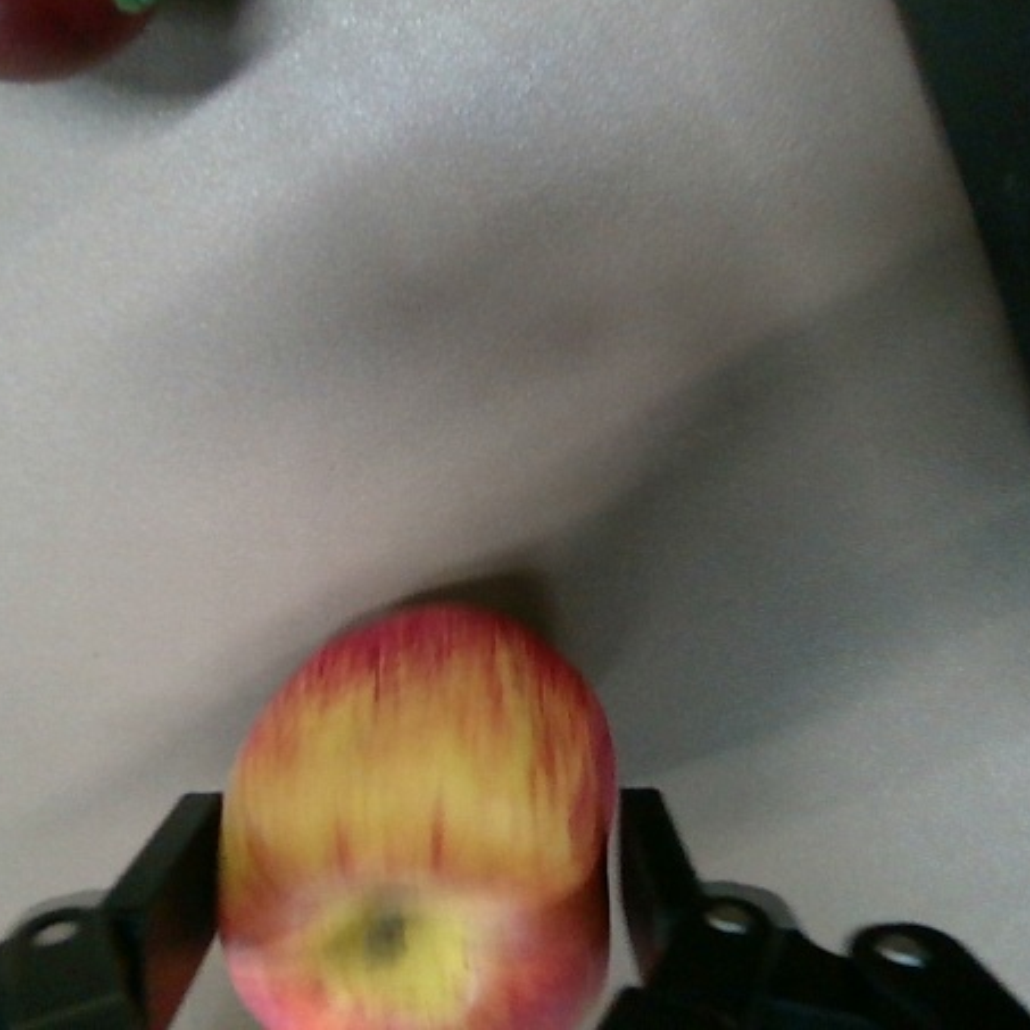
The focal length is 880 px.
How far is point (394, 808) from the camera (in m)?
0.128
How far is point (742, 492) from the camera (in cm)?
16.7
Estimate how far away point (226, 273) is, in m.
0.154
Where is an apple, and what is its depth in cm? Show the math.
Pixel: (419, 801)
Edges: (223, 817), (610, 817)
Span in the image = 610 − 223 = 387 px
Real span ≈ 6.1 cm
Depth = focal length × real span ÷ span in the image = 880 × 6.1 ÷ 387 = 13.9 cm
